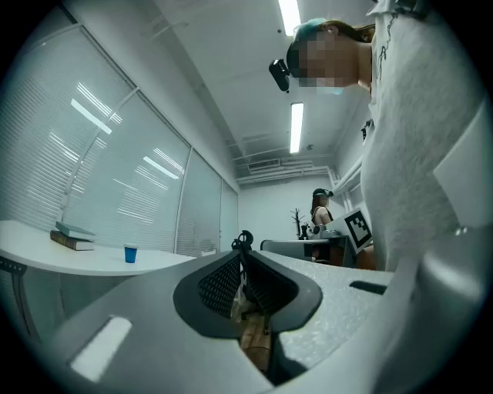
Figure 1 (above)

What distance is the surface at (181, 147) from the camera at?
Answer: 4.9 ft
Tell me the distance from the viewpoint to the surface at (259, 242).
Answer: 10.2 ft
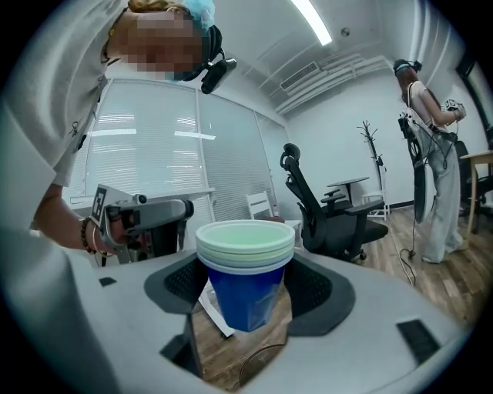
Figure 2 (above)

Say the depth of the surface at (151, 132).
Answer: 2.8 ft
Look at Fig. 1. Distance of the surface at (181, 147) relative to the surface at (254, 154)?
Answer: 6.3 ft
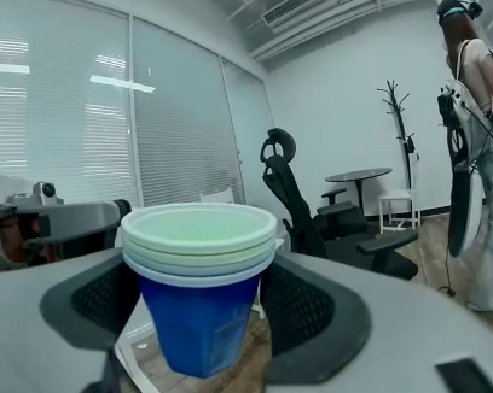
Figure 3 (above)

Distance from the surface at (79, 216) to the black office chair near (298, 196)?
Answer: 2.2 ft
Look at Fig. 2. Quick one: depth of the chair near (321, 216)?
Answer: 2.0 ft
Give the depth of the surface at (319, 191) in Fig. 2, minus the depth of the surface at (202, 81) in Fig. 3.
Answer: 2.9 ft
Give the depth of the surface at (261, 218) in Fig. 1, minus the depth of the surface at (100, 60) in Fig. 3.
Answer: 8.8 ft
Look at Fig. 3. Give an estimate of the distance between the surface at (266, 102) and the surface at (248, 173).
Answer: 4.5 ft
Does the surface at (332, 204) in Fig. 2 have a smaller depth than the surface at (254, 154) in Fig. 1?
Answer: yes
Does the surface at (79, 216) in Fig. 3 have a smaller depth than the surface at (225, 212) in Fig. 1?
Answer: yes
